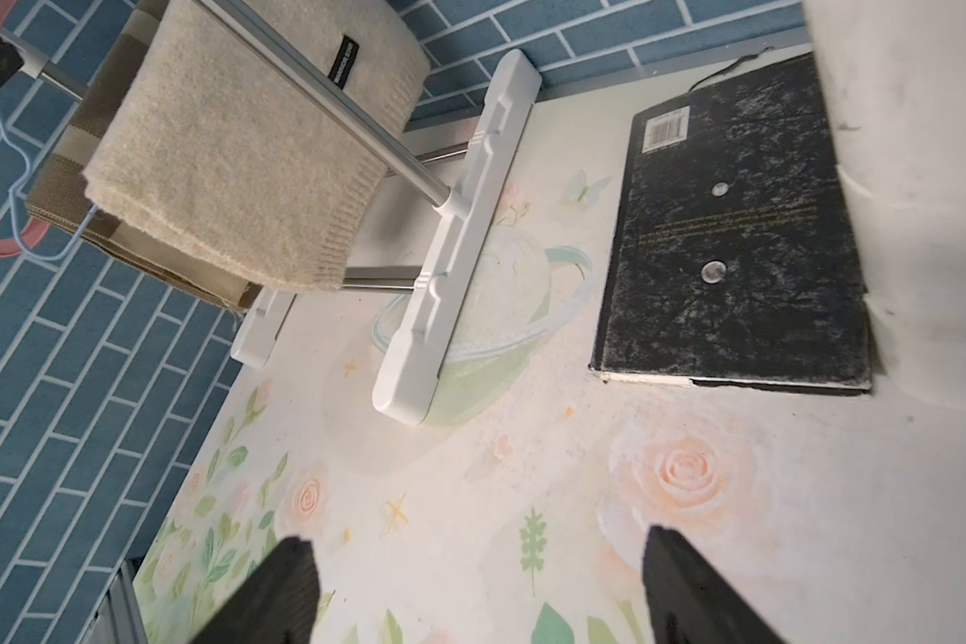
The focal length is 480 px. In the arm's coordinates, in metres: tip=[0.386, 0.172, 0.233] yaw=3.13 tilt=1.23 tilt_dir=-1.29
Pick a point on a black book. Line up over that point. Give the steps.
Black book: pixel (734, 292)
Spot straight below the gripper: (757, 631)
Gap right in the image ≈ 0.044 m, after correcting for the viewing angle (in raw pixels, the point is left of the landing spot)
Gap up in the image ≈ 0.155 m
Image right, in the arm's axes = (cos(yaw), sin(yaw)) = (cos(3.13), sin(3.13)) = (-1.000, 0.012)
Image up, in the arm's axes = (-sin(yaw), cos(yaw)) = (-0.012, -1.000)
Move = gap right × image right + gap up × image up = 0.044 × (-1.000, 0.012) + 0.155 × (-0.012, -1.000) = (-0.046, -0.154) m
Goal = tip + move = (0.386, 0.172) + (-0.046, -0.154) = (0.340, 0.018) m
Distance to move = √((-0.046)² + (-0.154)²) = 0.161 m
Lined up before the move (within 0.02 m)? 0.161 ≥ 0.02, so no
